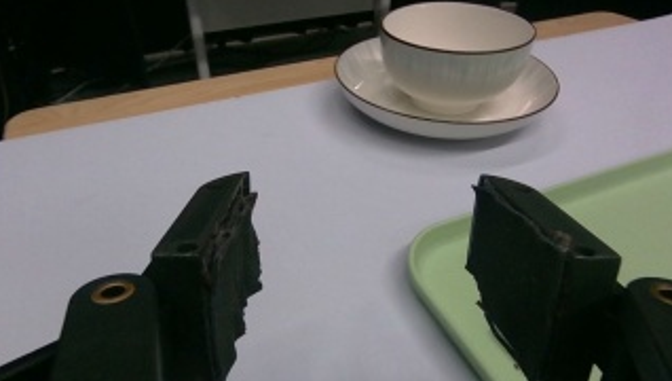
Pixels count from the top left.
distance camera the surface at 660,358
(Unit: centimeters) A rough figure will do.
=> 6
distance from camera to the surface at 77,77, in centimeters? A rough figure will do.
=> 186
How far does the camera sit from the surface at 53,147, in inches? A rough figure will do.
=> 14
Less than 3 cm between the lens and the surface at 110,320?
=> No
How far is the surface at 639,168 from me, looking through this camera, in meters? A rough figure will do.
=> 0.31
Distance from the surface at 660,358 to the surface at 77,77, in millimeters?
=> 2173
